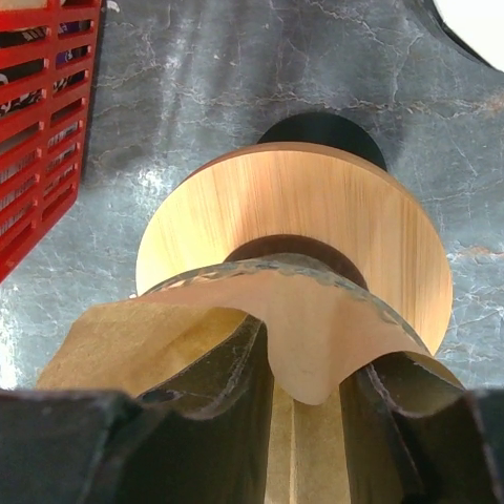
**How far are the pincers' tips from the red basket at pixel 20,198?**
That's about 0.167 m.

